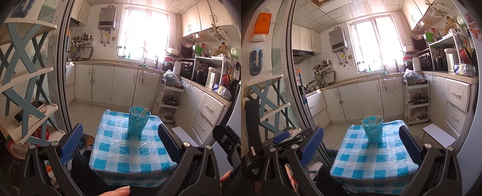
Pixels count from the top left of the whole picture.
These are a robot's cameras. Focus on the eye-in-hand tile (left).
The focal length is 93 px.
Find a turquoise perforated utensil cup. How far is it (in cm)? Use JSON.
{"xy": [138, 122], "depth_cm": 51.4}
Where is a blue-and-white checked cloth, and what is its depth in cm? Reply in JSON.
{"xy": [131, 155], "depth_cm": 42.0}
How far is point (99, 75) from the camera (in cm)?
147.3
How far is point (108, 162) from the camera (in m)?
0.365
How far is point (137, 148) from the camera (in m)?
0.467
